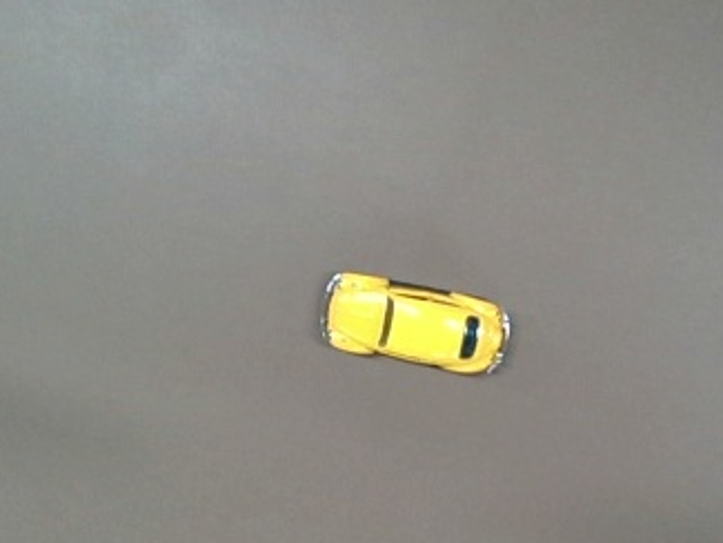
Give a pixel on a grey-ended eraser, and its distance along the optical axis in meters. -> I can't answer that: there isn't a grey-ended eraser in the photo.
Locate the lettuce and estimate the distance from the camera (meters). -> I can't tell, because I don't see any lettuce.
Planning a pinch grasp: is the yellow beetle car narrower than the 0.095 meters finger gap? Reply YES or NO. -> YES.
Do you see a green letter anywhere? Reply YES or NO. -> NO.
